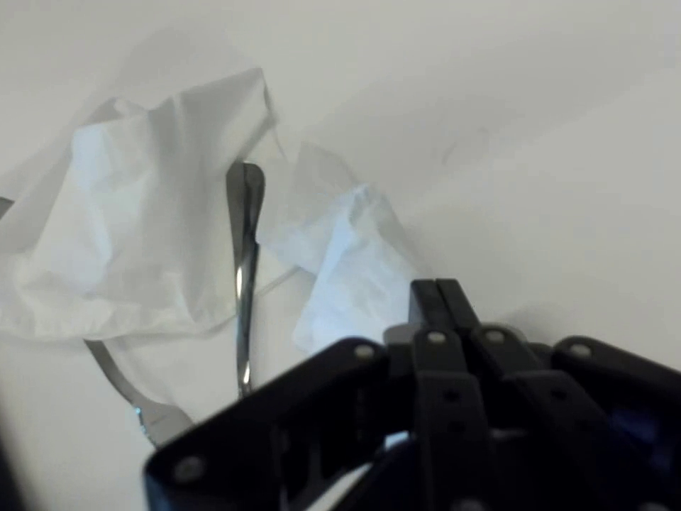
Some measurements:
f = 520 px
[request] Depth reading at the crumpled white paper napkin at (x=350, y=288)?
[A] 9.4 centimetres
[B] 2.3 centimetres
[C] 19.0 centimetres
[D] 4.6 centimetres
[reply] C
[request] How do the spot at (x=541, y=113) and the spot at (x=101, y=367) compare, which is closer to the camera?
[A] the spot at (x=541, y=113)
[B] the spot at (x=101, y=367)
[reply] A
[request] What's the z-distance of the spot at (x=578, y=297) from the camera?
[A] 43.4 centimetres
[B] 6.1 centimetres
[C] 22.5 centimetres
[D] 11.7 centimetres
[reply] C
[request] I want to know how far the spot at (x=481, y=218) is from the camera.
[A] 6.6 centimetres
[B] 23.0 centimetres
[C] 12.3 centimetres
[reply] B
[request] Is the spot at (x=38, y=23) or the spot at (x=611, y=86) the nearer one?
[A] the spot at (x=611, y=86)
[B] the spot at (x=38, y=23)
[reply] A
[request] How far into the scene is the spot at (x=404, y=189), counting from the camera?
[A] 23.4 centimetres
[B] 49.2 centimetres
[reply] A
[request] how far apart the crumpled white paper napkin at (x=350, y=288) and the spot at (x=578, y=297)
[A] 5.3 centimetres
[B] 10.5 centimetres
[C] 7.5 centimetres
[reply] B
